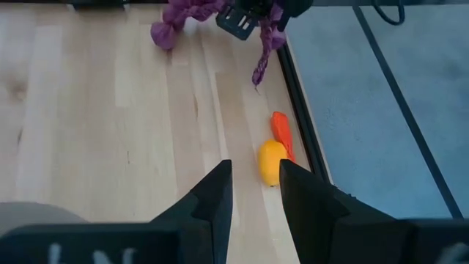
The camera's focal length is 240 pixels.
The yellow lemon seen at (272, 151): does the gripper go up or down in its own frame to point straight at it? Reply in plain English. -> To aim directly at the yellow lemon seen at (272, 151), the end effector must shift, in its own frame, down.
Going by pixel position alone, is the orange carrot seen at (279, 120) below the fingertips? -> No.
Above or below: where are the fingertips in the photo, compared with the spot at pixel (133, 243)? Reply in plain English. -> In the photo, the fingertips are above the spot at pixel (133, 243).
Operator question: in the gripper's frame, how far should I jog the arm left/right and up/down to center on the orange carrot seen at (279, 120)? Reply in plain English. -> Aligning the claw with the orange carrot seen at (279, 120) in the tool frame takes 2.8 in right and 3.1 in down.
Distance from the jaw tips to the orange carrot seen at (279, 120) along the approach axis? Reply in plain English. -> The remaining forward travel before the fingers are even with the orange carrot seen at (279, 120) is 12.4 in.
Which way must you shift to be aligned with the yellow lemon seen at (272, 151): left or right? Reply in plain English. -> From the hand's current position, the yellow lemon seen at (272, 151) is to the right.
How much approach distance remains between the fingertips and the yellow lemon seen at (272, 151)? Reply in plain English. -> The fingertips would draw even with the yellow lemon seen at (272, 151) after a forward move of 10.4 in.
